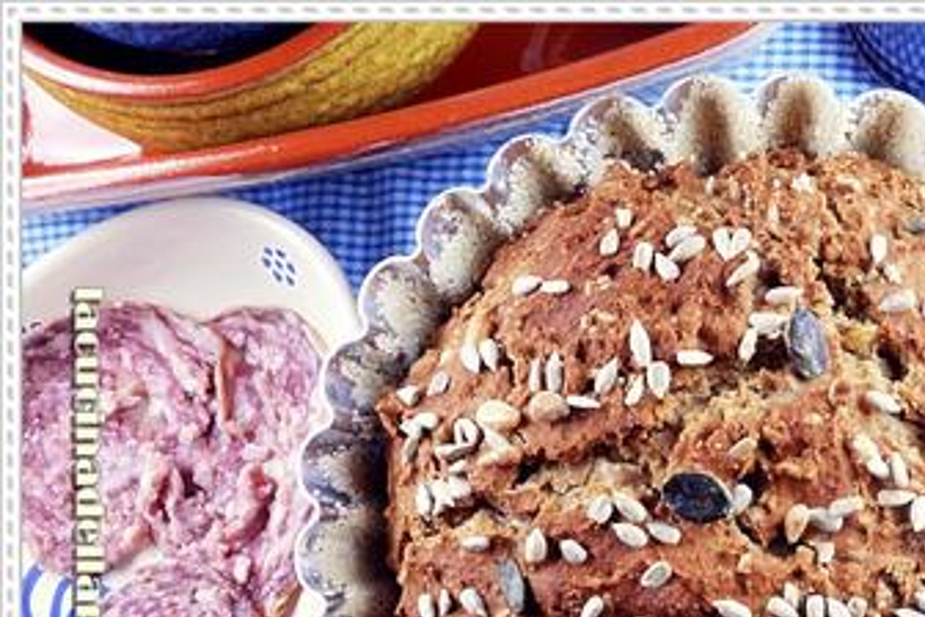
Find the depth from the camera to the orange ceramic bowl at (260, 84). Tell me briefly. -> 72.2 centimetres.
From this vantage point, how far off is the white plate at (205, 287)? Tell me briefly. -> The white plate at (205, 287) sits about 75.9 centimetres away.
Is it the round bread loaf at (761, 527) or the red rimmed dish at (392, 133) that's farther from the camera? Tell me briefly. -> The red rimmed dish is deeper.
